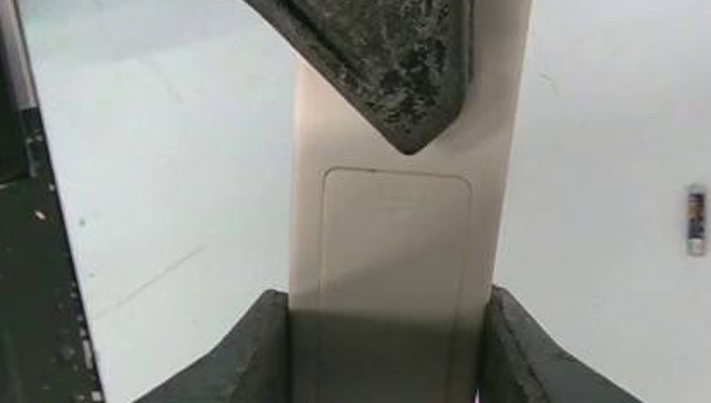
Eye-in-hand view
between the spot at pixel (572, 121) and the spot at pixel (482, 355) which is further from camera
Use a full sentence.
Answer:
In this photo, of the spot at pixel (572, 121) and the spot at pixel (482, 355), the more distant one is the spot at pixel (572, 121).
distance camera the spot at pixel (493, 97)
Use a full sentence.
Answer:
The spot at pixel (493, 97) sits 115 mm from the camera.
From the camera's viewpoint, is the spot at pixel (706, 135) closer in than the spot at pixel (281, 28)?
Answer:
No
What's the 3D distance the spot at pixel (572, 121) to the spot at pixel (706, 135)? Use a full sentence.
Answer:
From the spot at pixel (572, 121) to the spot at pixel (706, 135) it is 90 mm.
